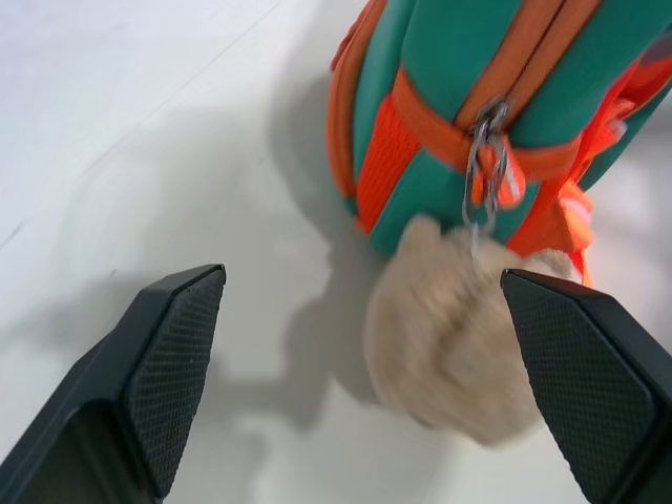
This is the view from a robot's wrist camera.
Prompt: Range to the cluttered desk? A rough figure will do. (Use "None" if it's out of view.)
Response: None

Prompt: Distance, point <457, 167> to the plush toy at <452, 335>? A rough figure will do. (Use "None" if it's out of view.)
Response: 2in

